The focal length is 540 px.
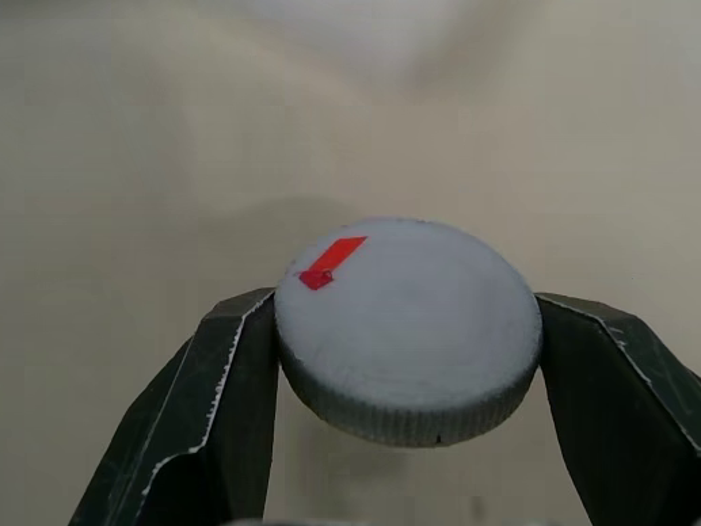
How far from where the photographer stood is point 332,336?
0.277 ft

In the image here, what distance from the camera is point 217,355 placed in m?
0.070

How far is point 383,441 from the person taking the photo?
0.078m

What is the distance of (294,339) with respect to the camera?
0.085 meters

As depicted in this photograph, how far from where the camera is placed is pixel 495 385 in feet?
0.258

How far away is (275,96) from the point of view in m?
0.176

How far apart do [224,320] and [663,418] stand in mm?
58

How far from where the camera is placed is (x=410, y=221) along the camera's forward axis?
10.5 centimetres

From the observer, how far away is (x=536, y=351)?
0.085 meters

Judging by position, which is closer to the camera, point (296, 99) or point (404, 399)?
point (404, 399)

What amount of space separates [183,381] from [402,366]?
0.103 feet

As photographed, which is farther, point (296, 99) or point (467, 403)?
point (296, 99)

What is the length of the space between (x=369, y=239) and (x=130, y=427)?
0.054 metres

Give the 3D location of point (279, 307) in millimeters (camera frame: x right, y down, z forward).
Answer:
(-12, 7, 90)

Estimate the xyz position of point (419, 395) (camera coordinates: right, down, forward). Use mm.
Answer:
(10, 19, 77)

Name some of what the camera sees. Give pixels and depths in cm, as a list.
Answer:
- lid [407, 324]: 8.6 cm

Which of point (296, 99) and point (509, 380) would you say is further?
point (296, 99)

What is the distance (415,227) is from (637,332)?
45 mm
